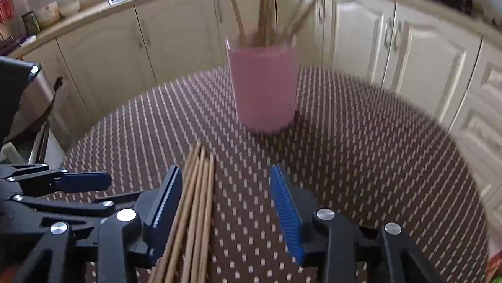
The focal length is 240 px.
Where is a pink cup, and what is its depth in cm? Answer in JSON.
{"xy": [263, 73], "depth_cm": 26.1}
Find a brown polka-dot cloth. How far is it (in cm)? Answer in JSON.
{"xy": [376, 162], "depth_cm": 24.6}
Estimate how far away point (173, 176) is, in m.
0.118
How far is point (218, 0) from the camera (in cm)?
133.0
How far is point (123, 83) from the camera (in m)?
1.284
